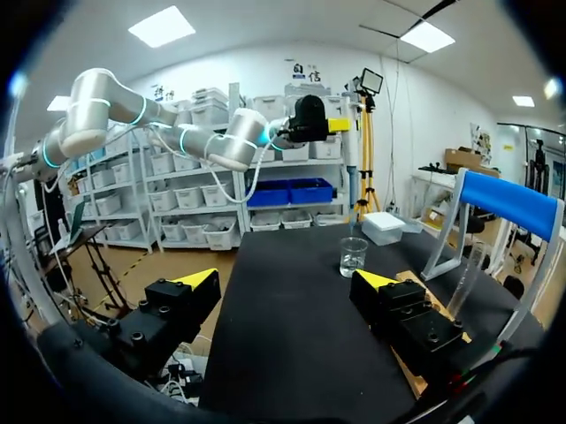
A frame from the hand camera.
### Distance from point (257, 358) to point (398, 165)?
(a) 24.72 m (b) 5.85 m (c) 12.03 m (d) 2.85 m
d

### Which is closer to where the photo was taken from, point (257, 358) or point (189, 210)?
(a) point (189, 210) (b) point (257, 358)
b

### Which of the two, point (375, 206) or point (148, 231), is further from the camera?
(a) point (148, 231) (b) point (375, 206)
b

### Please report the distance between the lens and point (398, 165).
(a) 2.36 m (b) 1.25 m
a

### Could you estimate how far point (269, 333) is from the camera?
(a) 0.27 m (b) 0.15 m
a

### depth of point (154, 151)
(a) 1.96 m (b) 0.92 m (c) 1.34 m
a

